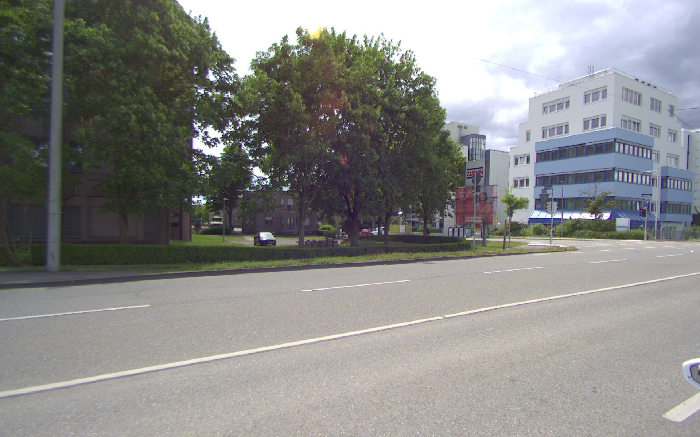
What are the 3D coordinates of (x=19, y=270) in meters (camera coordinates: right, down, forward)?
(-9.35, 1.32, 10.06)

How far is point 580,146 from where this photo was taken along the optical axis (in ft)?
167

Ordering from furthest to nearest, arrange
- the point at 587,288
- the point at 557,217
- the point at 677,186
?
the point at 677,186
the point at 557,217
the point at 587,288

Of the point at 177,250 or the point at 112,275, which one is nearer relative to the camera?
the point at 112,275

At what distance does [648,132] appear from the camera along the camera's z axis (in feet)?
178

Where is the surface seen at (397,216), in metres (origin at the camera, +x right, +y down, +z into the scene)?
(9.60, -1.01, 76.69)

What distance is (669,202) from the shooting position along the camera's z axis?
5612cm

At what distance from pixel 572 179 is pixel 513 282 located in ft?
170

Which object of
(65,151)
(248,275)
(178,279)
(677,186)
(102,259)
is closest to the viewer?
(178,279)

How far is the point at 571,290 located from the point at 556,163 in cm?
5393

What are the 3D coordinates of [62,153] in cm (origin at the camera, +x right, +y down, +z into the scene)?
(-947, -212, 1172)

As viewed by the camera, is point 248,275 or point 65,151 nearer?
point 248,275

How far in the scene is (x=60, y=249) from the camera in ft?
43.5

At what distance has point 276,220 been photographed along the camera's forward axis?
54.4 metres

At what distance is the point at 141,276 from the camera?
30.5 feet

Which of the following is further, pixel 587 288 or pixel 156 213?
pixel 156 213

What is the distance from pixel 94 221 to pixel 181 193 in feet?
37.7

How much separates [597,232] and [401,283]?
1585 inches

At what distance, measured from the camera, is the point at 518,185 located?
199ft

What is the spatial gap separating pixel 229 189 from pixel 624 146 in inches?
2224

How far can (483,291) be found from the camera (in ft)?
25.1

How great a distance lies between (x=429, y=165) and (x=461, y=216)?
299 inches

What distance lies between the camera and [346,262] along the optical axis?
12479 millimetres
